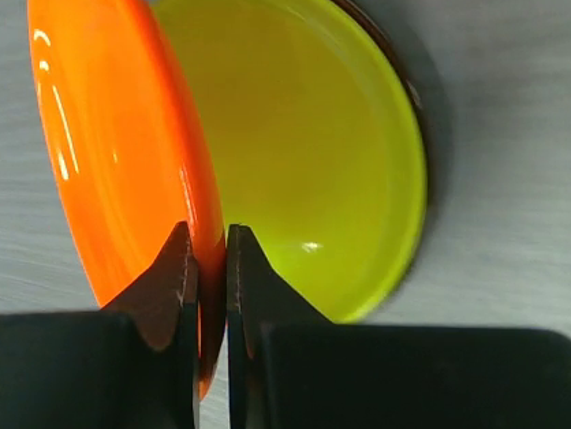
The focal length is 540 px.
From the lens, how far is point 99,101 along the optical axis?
0.621 ft

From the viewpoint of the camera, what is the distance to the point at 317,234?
0.698ft

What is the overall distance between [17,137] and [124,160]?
7.06 inches

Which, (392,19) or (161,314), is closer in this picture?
(161,314)

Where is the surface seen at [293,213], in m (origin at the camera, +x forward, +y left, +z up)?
(0.215, -0.003, 0.001)

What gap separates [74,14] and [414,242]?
0.468ft

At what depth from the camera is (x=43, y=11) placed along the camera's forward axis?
7.21 inches

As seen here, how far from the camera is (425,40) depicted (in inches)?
7.42

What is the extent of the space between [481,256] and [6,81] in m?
0.286

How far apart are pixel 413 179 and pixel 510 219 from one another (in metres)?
0.040

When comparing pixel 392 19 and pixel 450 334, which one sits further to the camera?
pixel 392 19

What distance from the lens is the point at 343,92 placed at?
0.612ft

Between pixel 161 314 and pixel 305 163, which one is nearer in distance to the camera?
pixel 161 314

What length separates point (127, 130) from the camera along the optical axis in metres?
0.182

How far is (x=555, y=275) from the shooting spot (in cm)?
19.4

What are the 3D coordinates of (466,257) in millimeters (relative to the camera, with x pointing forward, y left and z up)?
(207, -66, -15)

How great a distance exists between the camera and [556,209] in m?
0.187
